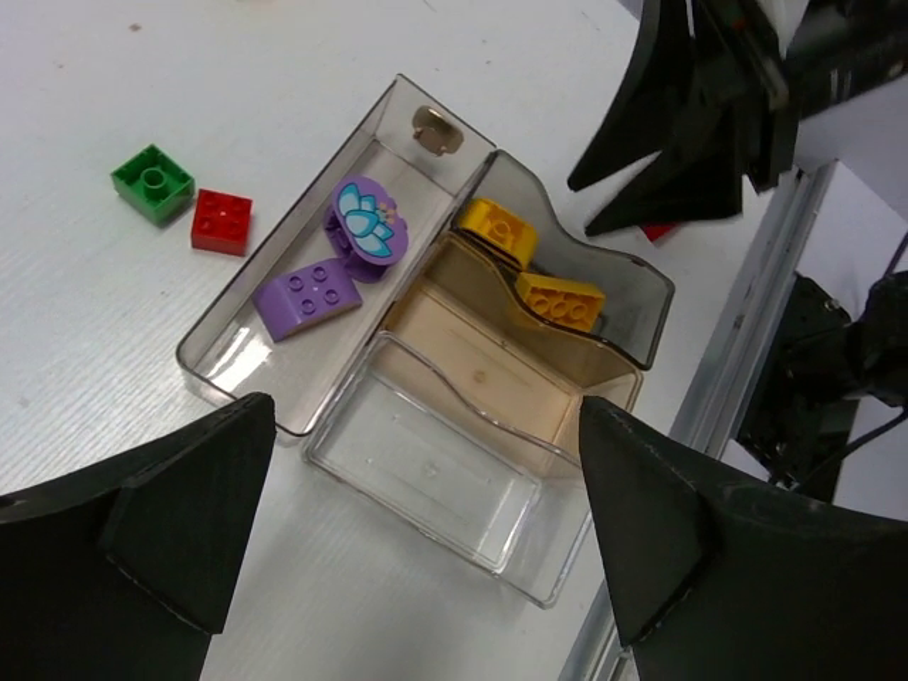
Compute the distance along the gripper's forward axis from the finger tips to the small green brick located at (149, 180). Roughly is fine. 20 centimeters
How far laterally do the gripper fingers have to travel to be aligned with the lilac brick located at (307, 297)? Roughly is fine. left: 8 centimeters
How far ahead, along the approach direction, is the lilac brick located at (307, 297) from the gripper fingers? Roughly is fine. 15 centimeters
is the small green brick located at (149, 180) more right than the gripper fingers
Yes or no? no
